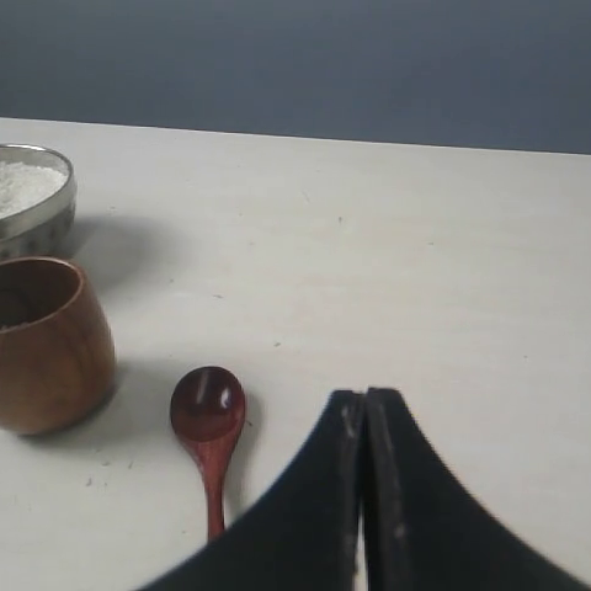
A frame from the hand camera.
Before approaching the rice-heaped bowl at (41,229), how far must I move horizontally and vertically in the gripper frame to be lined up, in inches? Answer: left: 8.8, then down: 2.0
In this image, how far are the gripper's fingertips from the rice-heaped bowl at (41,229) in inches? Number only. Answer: 15.2
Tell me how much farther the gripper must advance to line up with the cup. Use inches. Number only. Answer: 6.5
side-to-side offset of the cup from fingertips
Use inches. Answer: left: 6.3
